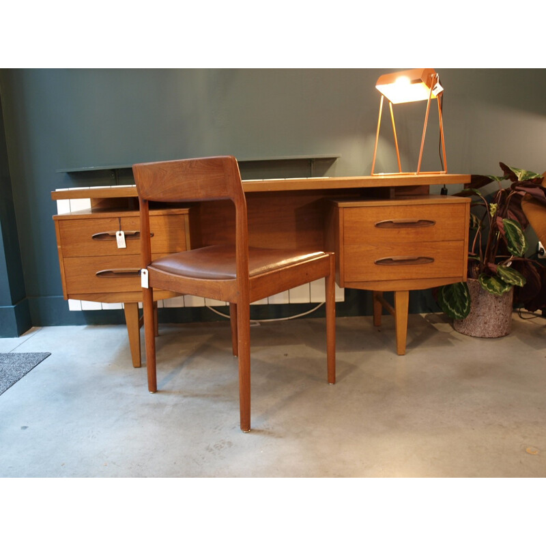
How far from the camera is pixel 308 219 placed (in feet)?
6.84

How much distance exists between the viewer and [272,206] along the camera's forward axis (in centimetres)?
206

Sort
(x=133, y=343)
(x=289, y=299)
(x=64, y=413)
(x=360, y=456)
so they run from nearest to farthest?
(x=360, y=456), (x=64, y=413), (x=133, y=343), (x=289, y=299)

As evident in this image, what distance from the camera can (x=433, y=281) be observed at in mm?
1736

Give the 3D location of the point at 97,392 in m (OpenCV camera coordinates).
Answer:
(-0.60, 0.41, 1.62)

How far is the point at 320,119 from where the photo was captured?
86.7 inches

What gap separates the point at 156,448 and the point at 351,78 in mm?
1786

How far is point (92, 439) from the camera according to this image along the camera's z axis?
1322mm

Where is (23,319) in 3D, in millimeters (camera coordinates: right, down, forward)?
(-1212, 227, 2281)

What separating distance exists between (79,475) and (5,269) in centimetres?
140

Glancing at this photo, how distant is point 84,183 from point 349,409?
1.63 m

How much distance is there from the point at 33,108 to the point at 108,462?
174cm

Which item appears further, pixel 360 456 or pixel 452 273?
pixel 452 273

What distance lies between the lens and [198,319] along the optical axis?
93.7 inches

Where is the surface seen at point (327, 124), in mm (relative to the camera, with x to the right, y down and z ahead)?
(258, -698, 2207)

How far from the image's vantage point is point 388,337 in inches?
81.3

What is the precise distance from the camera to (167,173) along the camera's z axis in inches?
51.9

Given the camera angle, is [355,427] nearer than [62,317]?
Yes

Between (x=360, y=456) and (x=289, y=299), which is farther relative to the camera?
(x=289, y=299)

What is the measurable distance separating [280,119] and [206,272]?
3.73 ft

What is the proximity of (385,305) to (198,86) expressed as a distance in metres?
1.31

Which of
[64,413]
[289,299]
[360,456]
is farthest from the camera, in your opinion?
[289,299]

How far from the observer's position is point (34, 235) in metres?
2.30
